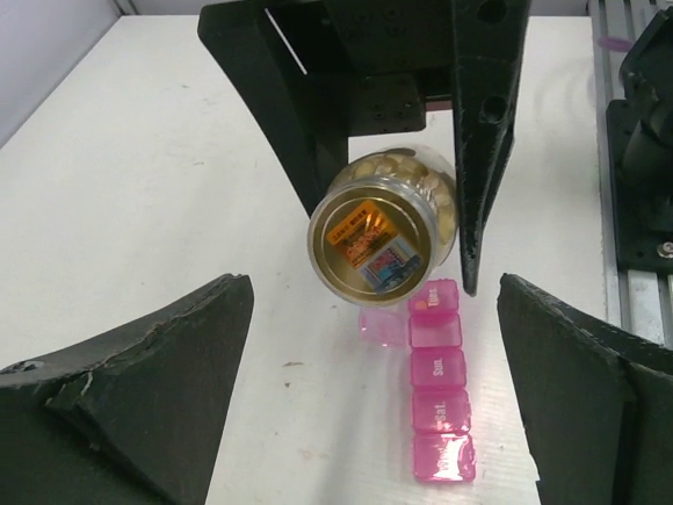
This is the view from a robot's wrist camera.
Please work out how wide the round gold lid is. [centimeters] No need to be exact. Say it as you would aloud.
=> four centimetres
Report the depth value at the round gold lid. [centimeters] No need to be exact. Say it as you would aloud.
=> fourteen centimetres
